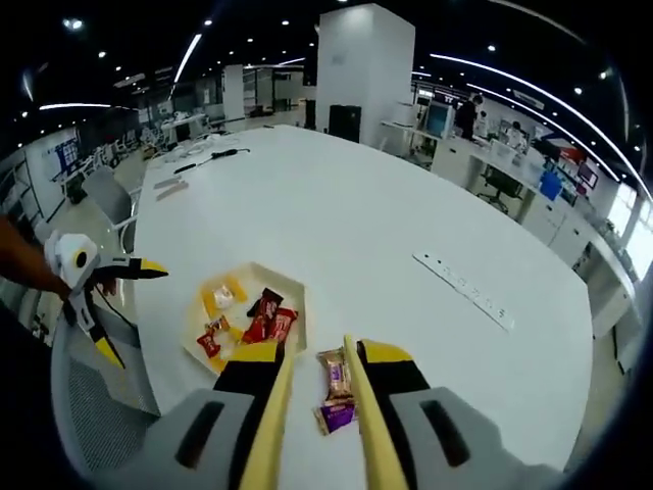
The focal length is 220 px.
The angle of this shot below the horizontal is 41 degrees.
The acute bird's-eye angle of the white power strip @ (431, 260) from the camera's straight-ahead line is 46 degrees.
